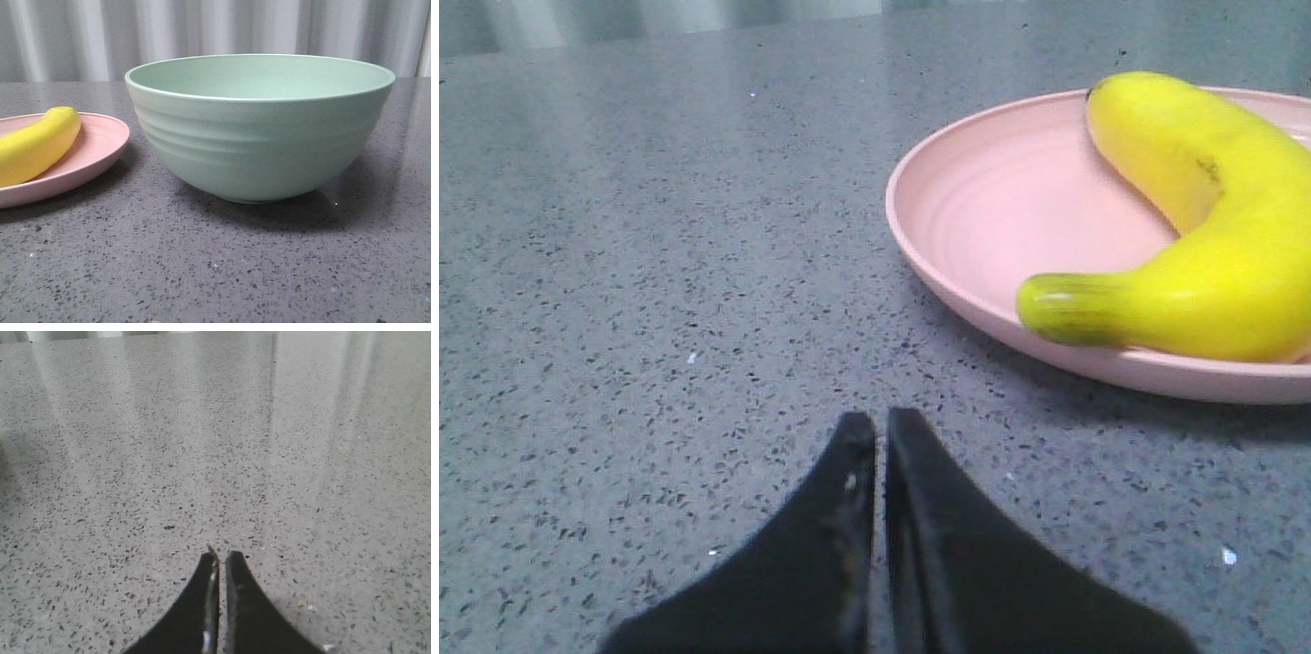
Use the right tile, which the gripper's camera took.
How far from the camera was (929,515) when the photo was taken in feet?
0.253

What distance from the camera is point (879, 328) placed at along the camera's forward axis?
22.6 centimetres

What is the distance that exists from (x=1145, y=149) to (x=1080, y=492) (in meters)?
0.142

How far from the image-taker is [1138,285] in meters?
0.161

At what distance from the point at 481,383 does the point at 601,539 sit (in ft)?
0.283

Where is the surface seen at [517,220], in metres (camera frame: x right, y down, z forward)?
(-0.168, -0.037, 0.317)

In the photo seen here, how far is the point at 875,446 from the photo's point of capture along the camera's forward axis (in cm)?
9.7

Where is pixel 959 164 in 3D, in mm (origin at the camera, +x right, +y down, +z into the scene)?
(36, -59, 290)

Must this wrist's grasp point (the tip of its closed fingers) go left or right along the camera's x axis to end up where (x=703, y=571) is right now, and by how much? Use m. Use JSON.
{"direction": "left", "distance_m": 0.039}

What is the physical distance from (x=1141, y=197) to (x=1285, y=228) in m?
0.108

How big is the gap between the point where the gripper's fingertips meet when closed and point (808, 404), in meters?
0.084

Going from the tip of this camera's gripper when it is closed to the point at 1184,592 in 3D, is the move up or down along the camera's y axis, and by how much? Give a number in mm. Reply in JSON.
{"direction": "down", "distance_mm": 29}

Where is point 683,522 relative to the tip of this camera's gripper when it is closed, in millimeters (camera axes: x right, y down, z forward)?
(-47, 22, 50)

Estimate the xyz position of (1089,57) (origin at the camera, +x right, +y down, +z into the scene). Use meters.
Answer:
(0.149, -0.168, 0.470)

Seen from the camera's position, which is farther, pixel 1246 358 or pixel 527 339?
pixel 527 339

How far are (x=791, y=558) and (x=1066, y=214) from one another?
9.10 inches

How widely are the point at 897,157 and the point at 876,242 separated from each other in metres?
0.089

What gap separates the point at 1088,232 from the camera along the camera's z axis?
261mm

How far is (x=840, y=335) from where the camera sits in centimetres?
22.4

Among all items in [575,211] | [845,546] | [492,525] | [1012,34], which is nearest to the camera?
[845,546]

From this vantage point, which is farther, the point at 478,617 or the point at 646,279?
the point at 646,279

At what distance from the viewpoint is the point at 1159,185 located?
0.799 ft

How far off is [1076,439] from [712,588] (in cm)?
13.7

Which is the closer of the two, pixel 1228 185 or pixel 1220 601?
pixel 1220 601

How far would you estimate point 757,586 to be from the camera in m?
0.061

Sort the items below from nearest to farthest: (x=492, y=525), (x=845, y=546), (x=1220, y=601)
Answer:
1. (x=845, y=546)
2. (x=1220, y=601)
3. (x=492, y=525)

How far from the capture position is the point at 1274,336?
0.516ft
